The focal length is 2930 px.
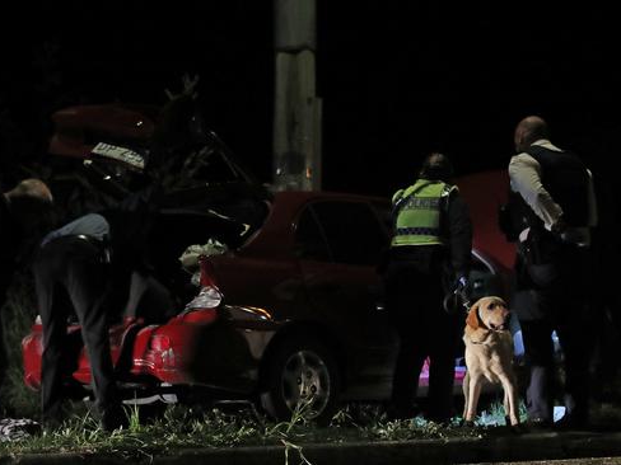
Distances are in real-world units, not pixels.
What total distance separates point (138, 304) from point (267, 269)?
0.84 meters

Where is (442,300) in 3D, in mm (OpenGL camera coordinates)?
(823, -426, -18333)

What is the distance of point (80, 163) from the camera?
63.5 feet

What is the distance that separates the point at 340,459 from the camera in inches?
624

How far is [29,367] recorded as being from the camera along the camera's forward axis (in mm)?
19208

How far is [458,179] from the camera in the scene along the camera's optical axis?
81.8ft

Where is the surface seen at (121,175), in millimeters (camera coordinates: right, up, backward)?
(-1195, 358, -18524)

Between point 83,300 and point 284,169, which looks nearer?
point 83,300

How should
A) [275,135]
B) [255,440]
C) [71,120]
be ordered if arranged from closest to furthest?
[255,440], [71,120], [275,135]

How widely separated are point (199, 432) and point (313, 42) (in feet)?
22.3

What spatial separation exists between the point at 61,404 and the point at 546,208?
3.33 meters

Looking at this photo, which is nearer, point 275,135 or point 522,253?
point 522,253

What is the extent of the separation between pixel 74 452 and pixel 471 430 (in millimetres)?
3180

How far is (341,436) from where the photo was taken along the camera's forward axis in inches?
647

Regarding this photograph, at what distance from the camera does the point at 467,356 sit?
17.7 m

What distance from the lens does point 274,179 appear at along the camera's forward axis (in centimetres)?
2197

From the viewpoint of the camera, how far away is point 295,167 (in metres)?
21.8

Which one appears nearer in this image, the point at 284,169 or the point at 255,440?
the point at 255,440

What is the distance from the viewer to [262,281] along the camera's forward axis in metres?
17.9

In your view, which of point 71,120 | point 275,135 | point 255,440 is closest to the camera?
point 255,440

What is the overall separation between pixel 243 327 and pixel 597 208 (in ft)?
9.33

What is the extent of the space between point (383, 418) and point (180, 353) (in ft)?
4.66

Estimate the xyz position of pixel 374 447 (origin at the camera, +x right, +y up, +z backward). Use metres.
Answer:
(0.35, -1.18, -16.06)
